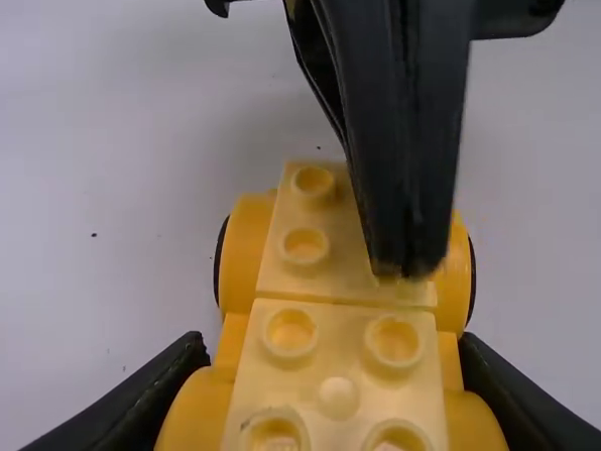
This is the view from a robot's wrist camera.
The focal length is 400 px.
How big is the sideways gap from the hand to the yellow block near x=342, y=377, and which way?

Right 0.1 in

